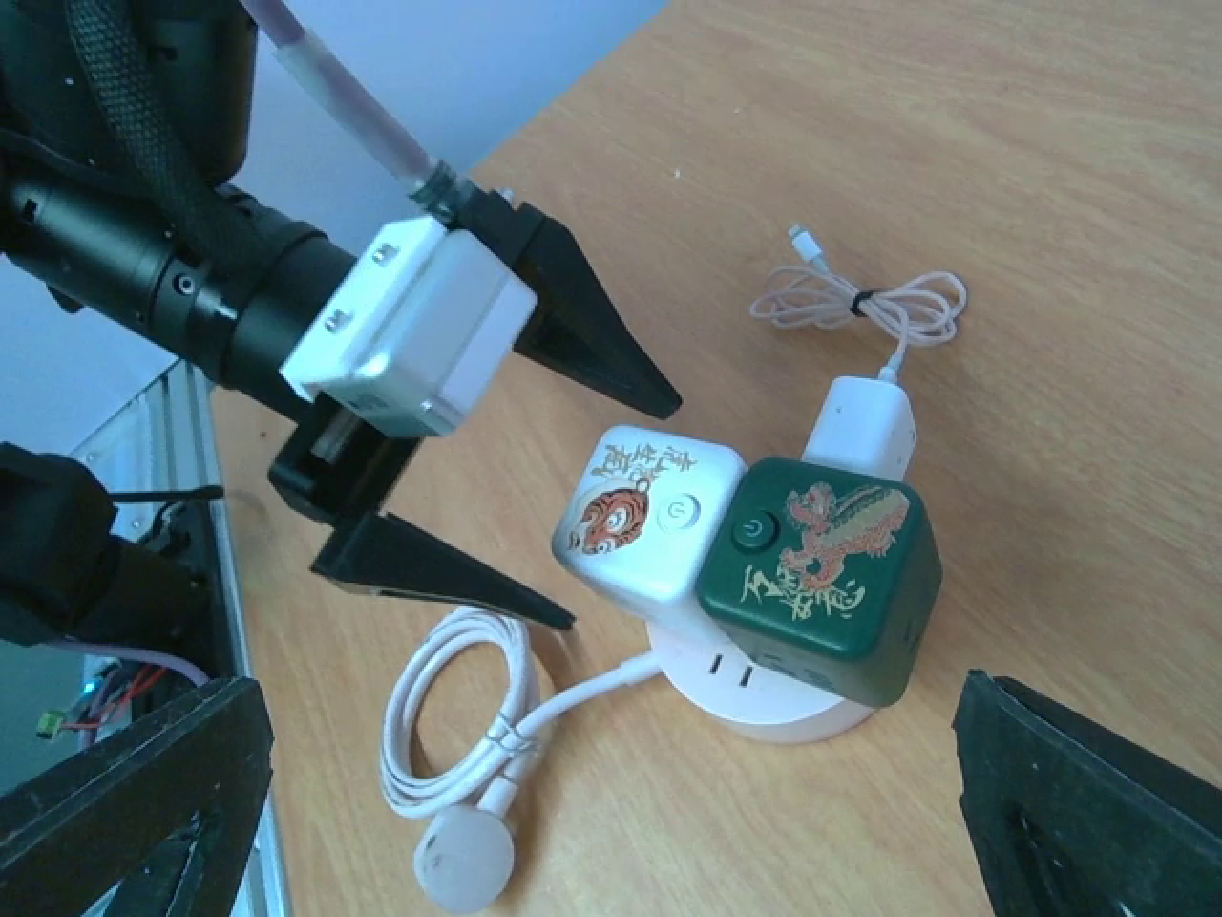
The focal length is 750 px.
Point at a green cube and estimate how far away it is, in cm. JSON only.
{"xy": [821, 574], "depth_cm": 21.3}
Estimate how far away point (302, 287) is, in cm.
21.7
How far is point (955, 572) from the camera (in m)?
0.282
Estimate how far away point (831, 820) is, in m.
0.258
